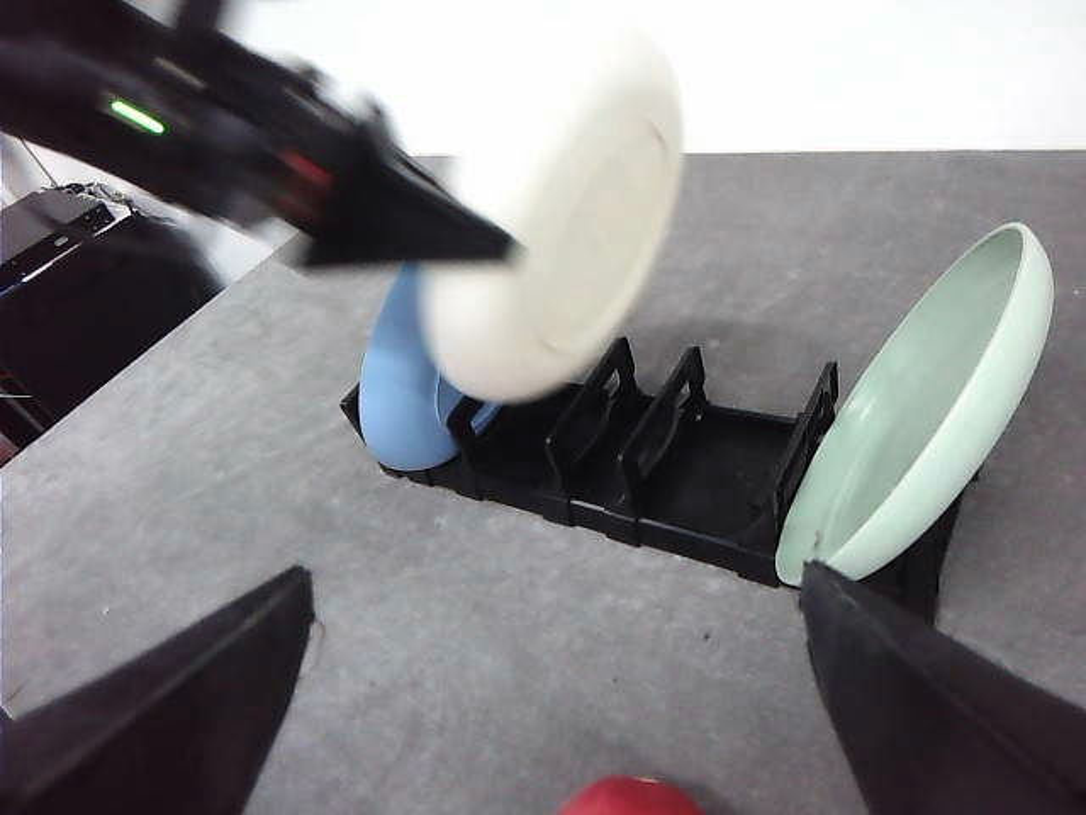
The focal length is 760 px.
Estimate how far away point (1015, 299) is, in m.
0.288
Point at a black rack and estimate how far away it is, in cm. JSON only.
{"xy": [681, 474], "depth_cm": 50.6}
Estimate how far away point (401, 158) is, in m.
0.280
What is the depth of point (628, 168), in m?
0.353
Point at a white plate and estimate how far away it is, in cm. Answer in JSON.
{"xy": [574, 168], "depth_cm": 32.0}
